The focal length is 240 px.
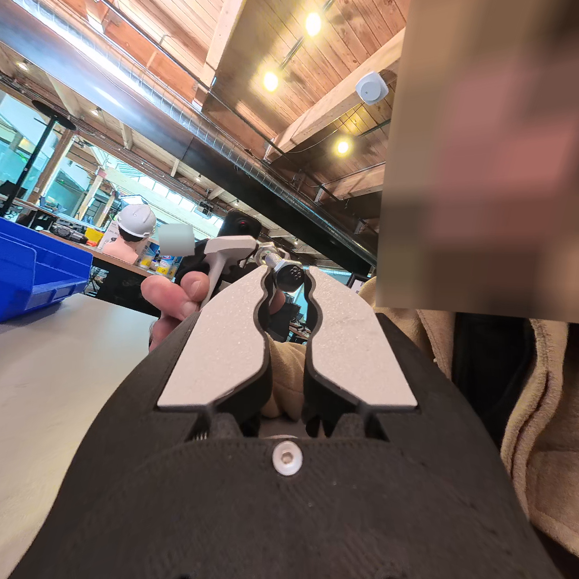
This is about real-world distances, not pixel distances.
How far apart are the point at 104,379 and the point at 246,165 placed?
4025mm

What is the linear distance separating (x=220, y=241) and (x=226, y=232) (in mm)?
121

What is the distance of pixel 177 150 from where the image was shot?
12.398ft

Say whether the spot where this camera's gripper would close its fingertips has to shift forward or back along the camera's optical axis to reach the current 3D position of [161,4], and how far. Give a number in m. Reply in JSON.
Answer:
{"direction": "forward", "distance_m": 2.568}

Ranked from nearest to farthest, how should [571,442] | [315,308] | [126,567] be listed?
[126,567]
[315,308]
[571,442]

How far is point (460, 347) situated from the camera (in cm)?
26.3

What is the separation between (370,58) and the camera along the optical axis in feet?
7.552

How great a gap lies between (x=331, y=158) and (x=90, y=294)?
3.802 meters

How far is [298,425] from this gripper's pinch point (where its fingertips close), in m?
0.338

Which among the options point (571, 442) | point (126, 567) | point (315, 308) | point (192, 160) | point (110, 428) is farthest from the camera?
point (192, 160)

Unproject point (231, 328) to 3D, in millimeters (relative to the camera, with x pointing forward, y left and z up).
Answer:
(86, 21, -14)

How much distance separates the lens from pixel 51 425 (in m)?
0.194

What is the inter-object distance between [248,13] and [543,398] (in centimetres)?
363.3

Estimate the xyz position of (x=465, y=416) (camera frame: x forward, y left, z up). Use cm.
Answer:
(6.0, -4.4, -3.1)

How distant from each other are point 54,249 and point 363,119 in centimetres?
351.5

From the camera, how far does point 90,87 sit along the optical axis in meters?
3.224

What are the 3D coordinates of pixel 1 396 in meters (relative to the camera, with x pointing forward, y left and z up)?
(0.200, 0.238, -0.088)

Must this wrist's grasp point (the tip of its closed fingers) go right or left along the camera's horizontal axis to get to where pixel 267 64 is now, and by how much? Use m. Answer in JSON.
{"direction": "left", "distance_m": 0.263}

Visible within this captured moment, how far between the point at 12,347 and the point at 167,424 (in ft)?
1.133

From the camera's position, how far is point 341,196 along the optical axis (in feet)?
13.615

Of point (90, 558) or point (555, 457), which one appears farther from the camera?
point (555, 457)

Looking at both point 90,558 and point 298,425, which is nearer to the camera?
point 90,558

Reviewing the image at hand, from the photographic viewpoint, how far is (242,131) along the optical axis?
3.942 m

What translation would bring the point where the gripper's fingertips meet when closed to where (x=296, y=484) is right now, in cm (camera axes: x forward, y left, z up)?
(-9.7, -0.1, -4.7)

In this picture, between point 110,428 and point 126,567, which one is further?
point 110,428

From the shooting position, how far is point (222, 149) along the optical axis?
353.2cm

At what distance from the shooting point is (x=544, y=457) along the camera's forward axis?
0.179 metres
